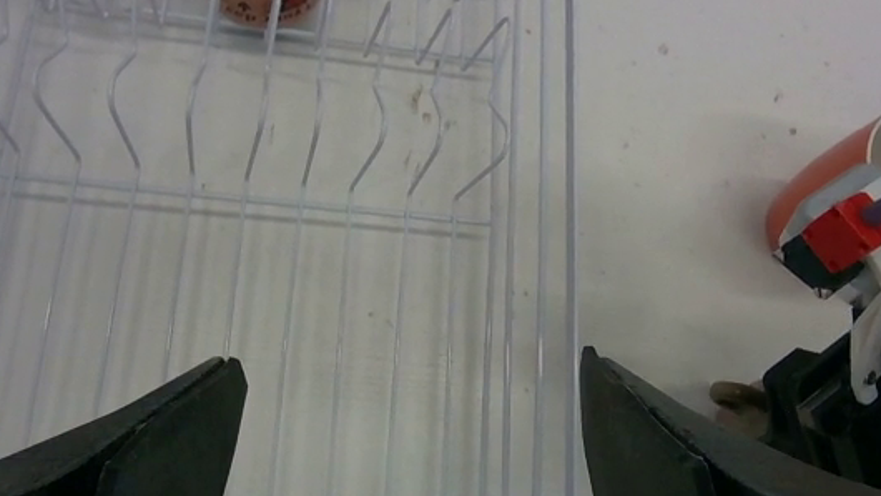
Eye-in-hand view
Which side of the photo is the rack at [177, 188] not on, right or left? right
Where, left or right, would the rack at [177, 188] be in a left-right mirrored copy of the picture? right
